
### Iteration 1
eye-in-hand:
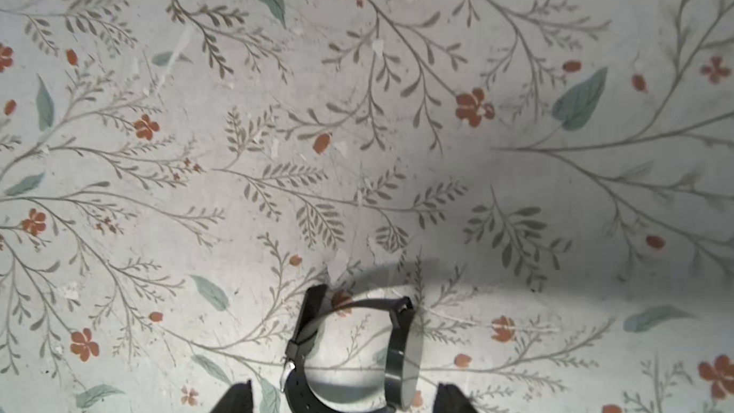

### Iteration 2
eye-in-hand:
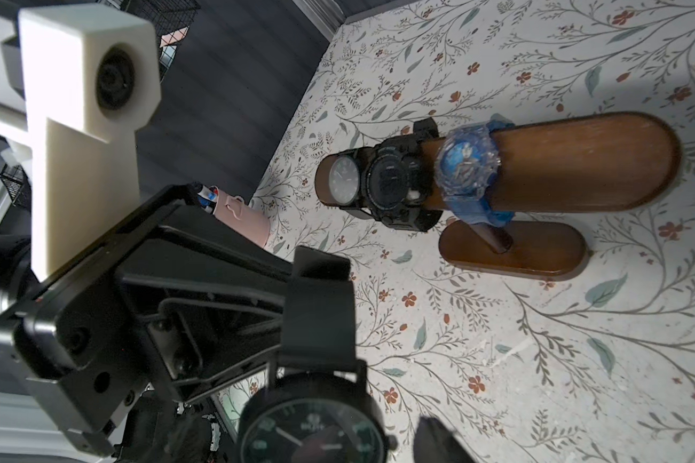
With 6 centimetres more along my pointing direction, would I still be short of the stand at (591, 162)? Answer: Yep.
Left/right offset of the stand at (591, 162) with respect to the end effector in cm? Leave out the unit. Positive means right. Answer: 14.2
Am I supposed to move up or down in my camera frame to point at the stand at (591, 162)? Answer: up
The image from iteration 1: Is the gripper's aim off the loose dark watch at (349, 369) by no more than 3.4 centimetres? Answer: Nope.
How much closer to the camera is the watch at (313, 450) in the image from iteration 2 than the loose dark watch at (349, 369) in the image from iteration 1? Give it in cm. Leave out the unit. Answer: 10.0
